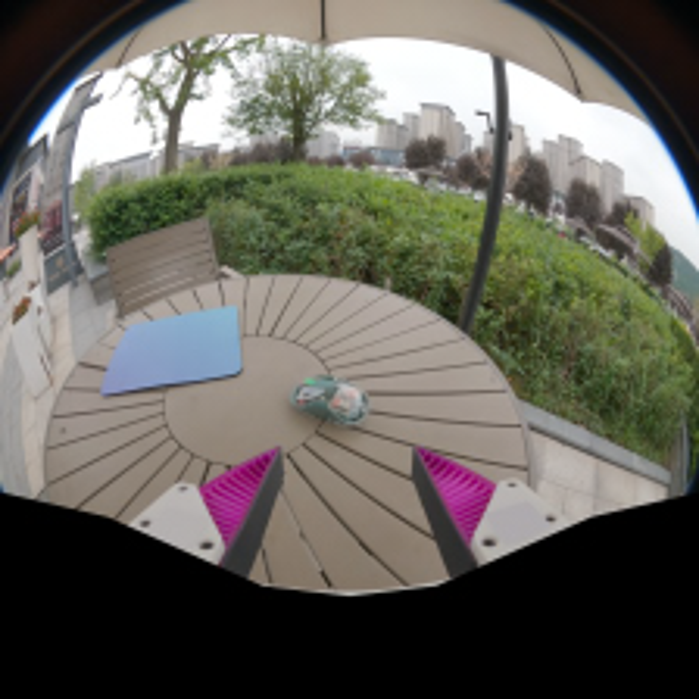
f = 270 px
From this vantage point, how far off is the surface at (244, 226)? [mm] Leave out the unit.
2224
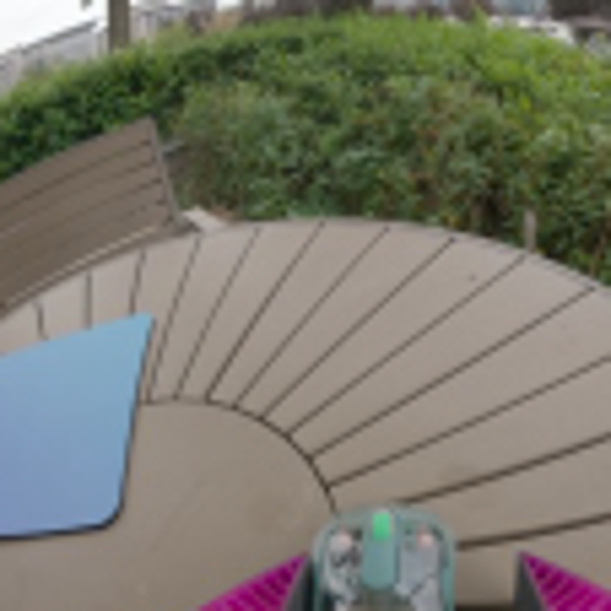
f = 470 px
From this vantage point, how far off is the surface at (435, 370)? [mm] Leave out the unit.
292
